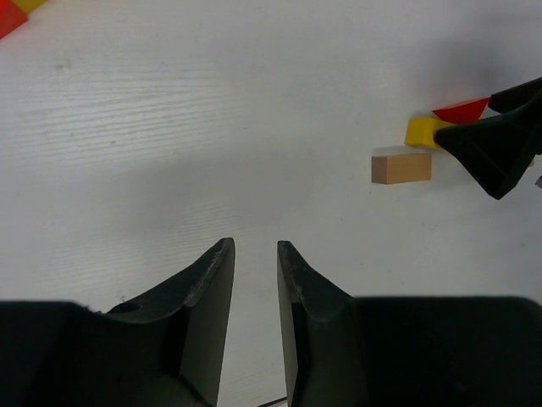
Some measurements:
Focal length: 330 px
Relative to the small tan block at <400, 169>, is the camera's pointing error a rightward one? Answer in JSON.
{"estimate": "no"}
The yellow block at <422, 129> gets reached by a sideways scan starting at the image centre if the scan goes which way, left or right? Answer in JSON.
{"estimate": "right"}
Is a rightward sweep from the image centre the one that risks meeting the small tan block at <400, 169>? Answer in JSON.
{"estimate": "yes"}
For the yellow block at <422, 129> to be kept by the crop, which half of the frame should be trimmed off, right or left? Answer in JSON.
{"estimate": "left"}
